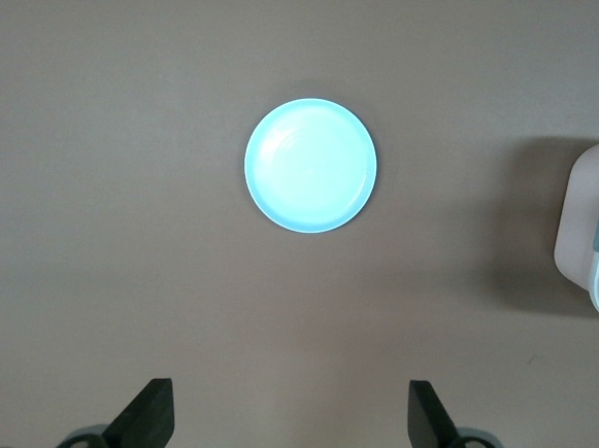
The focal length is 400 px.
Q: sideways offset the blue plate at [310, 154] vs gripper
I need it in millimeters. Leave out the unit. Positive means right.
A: +3
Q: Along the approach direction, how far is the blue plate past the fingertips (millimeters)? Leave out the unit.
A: 417
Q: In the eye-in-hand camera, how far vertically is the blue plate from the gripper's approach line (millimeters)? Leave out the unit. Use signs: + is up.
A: +163
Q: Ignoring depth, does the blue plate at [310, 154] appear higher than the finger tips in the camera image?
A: yes
